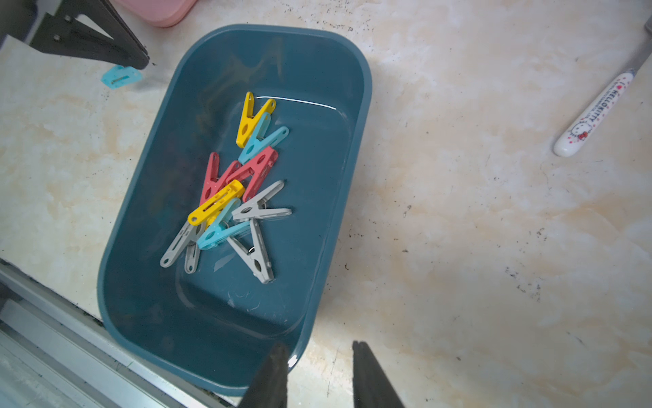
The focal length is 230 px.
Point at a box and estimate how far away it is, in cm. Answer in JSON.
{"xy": [282, 70], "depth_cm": 23.1}
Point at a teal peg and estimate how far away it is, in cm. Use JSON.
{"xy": [121, 75], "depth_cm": 25.9}
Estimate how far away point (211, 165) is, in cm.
23.5
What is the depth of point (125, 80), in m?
0.264
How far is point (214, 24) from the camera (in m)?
0.279
